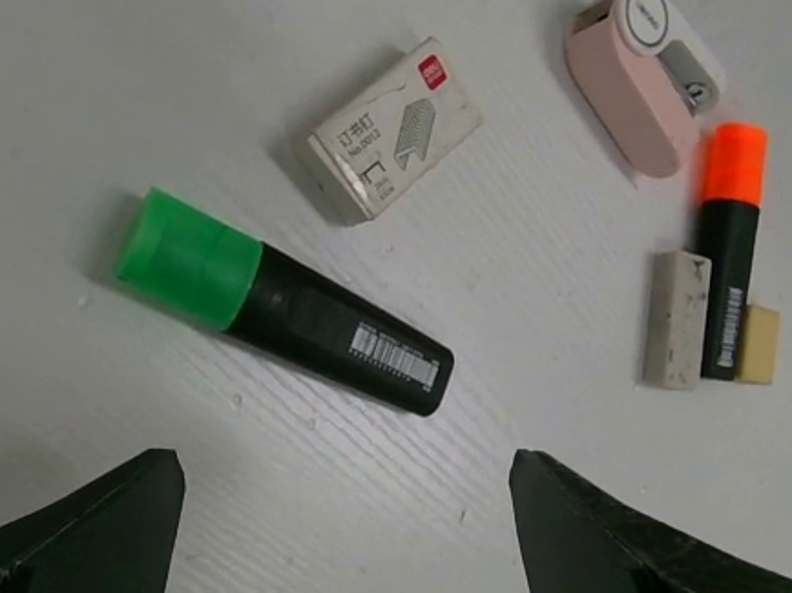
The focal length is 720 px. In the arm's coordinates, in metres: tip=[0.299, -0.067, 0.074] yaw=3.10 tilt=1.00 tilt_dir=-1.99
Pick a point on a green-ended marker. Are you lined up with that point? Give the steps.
Green-ended marker: pixel (190, 261)
Spot straight below the gripper: (240, 444)
Offset right in the picture ≈ -0.019 m
Offset up in the picture ≈ 0.048 m
Picture right, in the arm's axes = (cos(yaw), sin(yaw)) = (cos(3.10), sin(3.10)) = (-0.999, 0.042)
Picture up, in the arm's axes = (-sin(yaw), cos(yaw)) = (-0.042, -0.999)
Move = offset right × picture right + offset up × picture up = -0.019 × (-0.999, 0.042) + 0.048 × (-0.042, -0.999) = (0.017, -0.049) m
Target = tip + move = (0.299, -0.067) + (0.017, -0.049) = (0.316, -0.116) m
Length of the move = √(0.017² + (-0.049)²) = 0.052 m
Lined up (within 0.02 m)? 0.052 ≥ 0.02, so no
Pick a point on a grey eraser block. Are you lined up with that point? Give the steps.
Grey eraser block: pixel (681, 280)
Spot straight below the gripper: (240, 444)
Offset right in the picture ≈ 0.175 m
Offset up in the picture ≈ 0.058 m
Picture right, in the arm's axes = (cos(yaw), sin(yaw)) = (cos(3.10), sin(3.10)) = (-0.999, 0.042)
Picture up, in the arm's axes = (-sin(yaw), cos(yaw)) = (-0.042, -0.999)
Move = offset right × picture right + offset up × picture up = 0.175 × (-0.999, 0.042) + 0.058 × (-0.042, -0.999) = (-0.177, -0.051) m
Target = tip + move = (0.299, -0.067) + (-0.177, -0.051) = (0.122, -0.118) m
Length of the move = √((-0.177)² + (-0.051)²) = 0.184 m
Lined up (within 0.02 m)? 0.184 ≥ 0.02, so no
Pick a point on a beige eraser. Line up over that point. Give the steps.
Beige eraser: pixel (761, 322)
Spot straight below the gripper: (240, 444)
Offset right in the picture ≈ 0.225 m
Offset up in the picture ≈ 0.043 m
Picture right, in the arm's axes = (cos(yaw), sin(yaw)) = (cos(3.10), sin(3.10)) = (-0.999, 0.042)
Picture up, in the arm's axes = (-sin(yaw), cos(yaw)) = (-0.042, -0.999)
Move = offset right × picture right + offset up × picture up = 0.225 × (-0.999, 0.042) + 0.043 × (-0.042, -0.999) = (-0.227, -0.034) m
Target = tip + move = (0.299, -0.067) + (-0.227, -0.034) = (0.072, -0.101) m
Length of the move = √((-0.227)² + (-0.034)²) = 0.230 m
Lined up before the move (within 0.02 m)? 0.230 ≥ 0.02, so no
